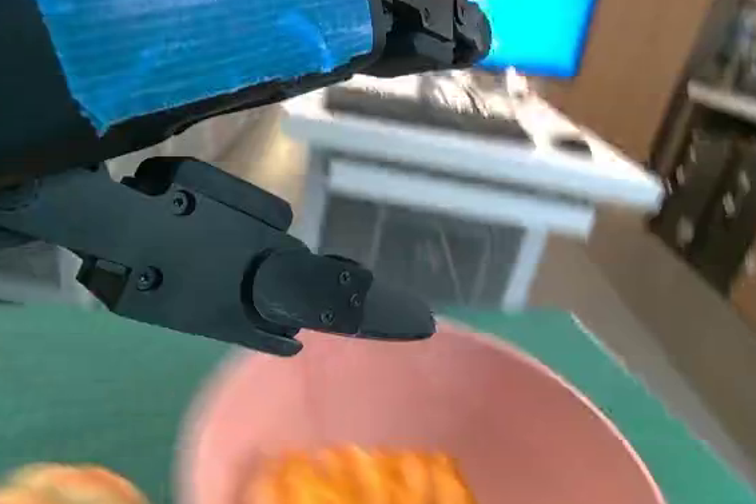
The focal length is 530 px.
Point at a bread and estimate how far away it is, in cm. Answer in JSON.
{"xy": [353, 485], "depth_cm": 22.0}
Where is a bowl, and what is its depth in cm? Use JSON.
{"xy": [521, 404], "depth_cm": 29.5}
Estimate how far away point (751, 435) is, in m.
1.500
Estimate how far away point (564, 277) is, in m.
2.207
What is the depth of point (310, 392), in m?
0.276
